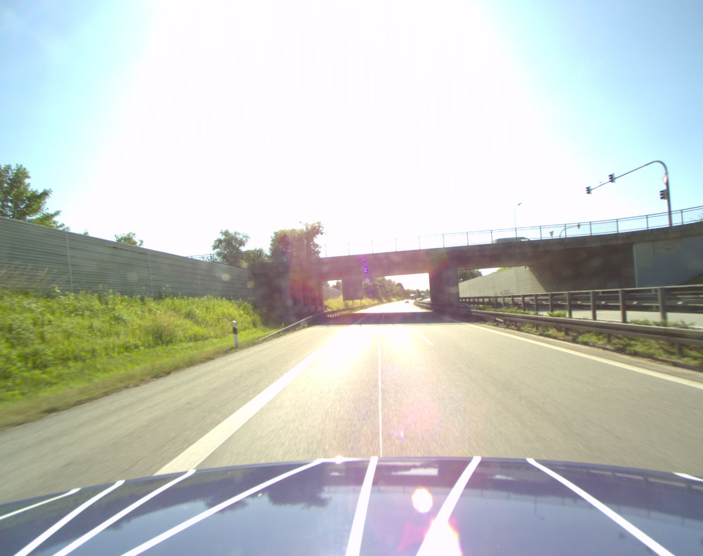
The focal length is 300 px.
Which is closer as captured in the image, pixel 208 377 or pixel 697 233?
pixel 208 377

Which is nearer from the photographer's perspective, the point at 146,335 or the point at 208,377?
the point at 208,377

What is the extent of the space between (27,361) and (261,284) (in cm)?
2235

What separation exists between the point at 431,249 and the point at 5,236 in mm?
24348

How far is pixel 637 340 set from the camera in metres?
6.51

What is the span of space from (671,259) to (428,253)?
65.7 ft

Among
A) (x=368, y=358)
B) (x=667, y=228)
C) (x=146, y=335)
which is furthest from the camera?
(x=667, y=228)

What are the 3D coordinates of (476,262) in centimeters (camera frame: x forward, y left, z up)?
(3164, -1348, 164)

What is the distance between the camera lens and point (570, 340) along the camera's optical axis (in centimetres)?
953

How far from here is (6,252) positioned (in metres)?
11.0

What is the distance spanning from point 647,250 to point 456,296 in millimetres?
16158

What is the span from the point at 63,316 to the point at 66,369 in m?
3.24

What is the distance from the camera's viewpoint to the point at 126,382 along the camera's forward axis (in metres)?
6.91

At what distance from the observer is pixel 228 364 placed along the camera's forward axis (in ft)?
28.1

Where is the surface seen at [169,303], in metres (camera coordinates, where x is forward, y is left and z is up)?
(16.47, 9.31, -1.42)

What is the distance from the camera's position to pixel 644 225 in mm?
24262

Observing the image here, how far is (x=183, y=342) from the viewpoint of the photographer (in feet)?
44.4

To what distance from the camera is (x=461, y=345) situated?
10366mm

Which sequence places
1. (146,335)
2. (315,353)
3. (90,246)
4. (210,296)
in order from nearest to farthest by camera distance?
(315,353), (146,335), (90,246), (210,296)

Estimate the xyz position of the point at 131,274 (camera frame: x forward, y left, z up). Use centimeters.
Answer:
(1567, 1054, 6)

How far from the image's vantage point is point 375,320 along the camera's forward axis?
80.2 feet

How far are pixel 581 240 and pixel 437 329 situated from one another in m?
18.7

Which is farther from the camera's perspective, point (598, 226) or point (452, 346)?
point (598, 226)
